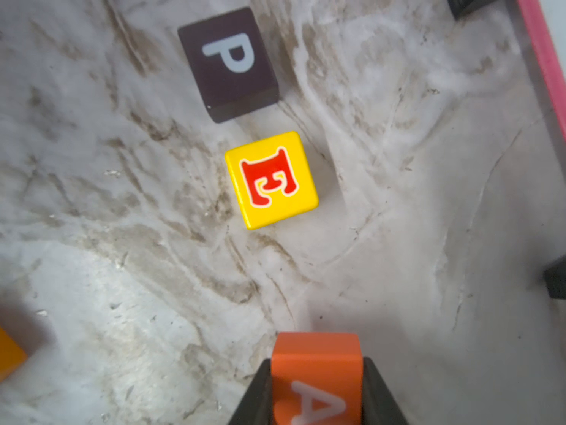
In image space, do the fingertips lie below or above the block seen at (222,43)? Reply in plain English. The fingertips appear below the block seen at (222,43) in the shot.
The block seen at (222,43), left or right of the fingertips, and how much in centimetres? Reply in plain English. Centering the tool tip on the block seen at (222,43) calls for a sideways translation of 4 centimeters left.
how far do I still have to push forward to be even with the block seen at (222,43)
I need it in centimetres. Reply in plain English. The gripper's remaining advance to be level with the block seen at (222,43) is 5 centimeters.
